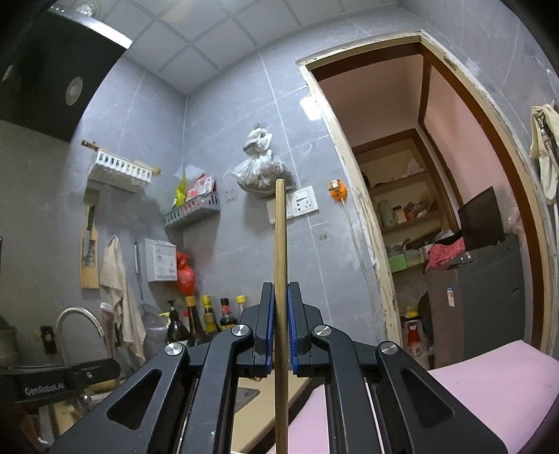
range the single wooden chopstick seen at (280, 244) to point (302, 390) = 46 centimetres
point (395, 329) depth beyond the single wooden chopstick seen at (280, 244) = 39 centimetres
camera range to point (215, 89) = 105 centimetres
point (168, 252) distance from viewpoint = 75 centimetres
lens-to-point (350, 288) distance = 59 centimetres
